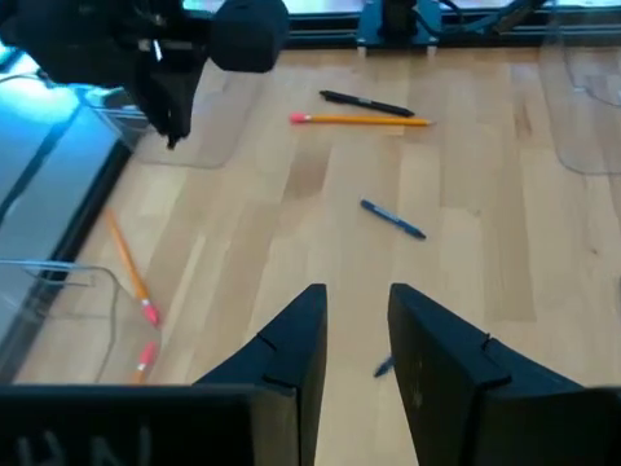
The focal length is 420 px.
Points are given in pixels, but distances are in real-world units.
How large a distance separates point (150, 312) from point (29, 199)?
1.713 meters

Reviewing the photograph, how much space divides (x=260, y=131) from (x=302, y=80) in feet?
0.395

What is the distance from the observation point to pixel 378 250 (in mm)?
468

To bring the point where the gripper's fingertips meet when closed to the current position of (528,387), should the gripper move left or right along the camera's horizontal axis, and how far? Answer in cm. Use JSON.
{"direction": "right", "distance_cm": 1.8}

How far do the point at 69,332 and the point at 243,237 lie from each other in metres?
0.219

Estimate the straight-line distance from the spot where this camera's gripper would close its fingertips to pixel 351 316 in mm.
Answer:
329

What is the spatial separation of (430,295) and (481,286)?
0.054 metres

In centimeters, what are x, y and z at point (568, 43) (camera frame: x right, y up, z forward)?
(38.3, 28.1, 61.0)

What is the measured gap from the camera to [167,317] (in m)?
0.460

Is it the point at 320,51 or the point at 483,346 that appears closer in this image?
the point at 483,346

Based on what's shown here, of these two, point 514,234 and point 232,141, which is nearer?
point 514,234

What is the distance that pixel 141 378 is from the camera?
42.2 cm

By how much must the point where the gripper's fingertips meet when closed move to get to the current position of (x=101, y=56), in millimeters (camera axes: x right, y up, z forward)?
(-123, 114, 114)

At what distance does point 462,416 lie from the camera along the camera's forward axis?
65 millimetres

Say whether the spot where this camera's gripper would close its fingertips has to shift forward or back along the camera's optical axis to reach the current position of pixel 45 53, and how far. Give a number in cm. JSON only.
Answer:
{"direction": "forward", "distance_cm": 11.0}

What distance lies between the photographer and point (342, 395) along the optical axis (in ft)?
1.272

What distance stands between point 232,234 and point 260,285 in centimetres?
8.2

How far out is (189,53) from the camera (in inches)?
10.83

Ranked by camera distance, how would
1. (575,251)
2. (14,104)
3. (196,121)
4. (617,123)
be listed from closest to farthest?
(575,251), (617,123), (196,121), (14,104)

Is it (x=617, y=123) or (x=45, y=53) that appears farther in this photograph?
(x=617, y=123)

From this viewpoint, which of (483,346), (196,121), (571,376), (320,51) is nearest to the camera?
(483,346)

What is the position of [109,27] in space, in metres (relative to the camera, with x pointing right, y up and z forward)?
(-0.103, 0.105, 0.217)

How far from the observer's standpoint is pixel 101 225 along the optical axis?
0.548 metres

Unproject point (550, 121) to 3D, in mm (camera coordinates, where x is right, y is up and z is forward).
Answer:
(312, 146, 536)

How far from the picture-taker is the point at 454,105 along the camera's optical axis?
0.577 metres

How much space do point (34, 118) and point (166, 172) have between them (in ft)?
6.646

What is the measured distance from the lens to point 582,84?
0.564m
